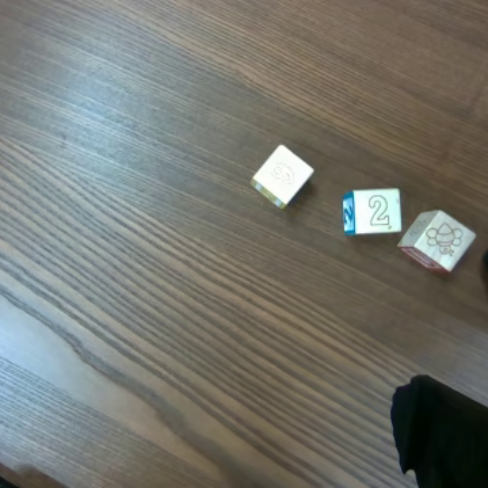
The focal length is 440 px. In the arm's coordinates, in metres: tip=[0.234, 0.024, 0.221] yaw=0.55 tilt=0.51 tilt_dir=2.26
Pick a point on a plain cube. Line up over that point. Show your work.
Plain cube: at (283, 174)
Going straight down, the gripper lands at: (216, 304)
Offset right in the picture ≈ 0.046 m
Offset up in the picture ≈ 0.090 m
Picture right, in the arm's axes = (cos(yaw), sin(yaw)) = (cos(0.55), sin(0.55)) = (0.853, 0.523)
Picture up, in the arm's axes = (-sin(yaw), cos(yaw)) = (-0.523, 0.853)
Move = offset right × picture right + offset up × picture up = 0.046 × (0.853, 0.523) + 0.090 × (-0.523, 0.853) = (-0.008, 0.101) m
Target = tip + move = (0.234, 0.024) + (-0.008, 0.101) = (0.226, 0.125) m
Length of the move = √((-0.008)² + 0.101²) = 0.101 m
Lined up already (within 0.02 m)? 0.101 ≥ 0.02, so no
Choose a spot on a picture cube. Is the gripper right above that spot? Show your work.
Picture cube: at (438, 239)
Going straight down, the gripper lands at: (216, 304)
Offset right in the picture ≈ 0.147 m
Offset up in the picture ≈ 0.046 m
Picture right, in the arm's axes = (cos(yaw), sin(yaw)) = (cos(0.55), sin(0.55)) = (0.853, 0.523)
Picture up, in the arm's axes = (-sin(yaw), cos(yaw)) = (-0.523, 0.853)
Move = offset right × picture right + offset up × picture up = 0.147 × (0.853, 0.523) + 0.046 × (-0.523, 0.853) = (0.101, 0.116) m
Target = tip + move = (0.234, 0.024) + (0.101, 0.116) = (0.335, 0.140) m
Length of the move = √(0.101² + 0.116²) = 0.154 m
Lined up (within 0.02 m)? 0.154 ≥ 0.02, so no
